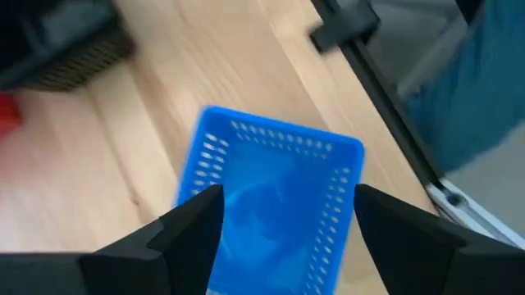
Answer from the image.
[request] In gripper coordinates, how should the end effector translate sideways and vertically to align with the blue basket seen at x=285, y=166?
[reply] Right 0.008 meters / down 0.039 meters.
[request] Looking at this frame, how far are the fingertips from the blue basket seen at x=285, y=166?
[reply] Around 0.127 meters.
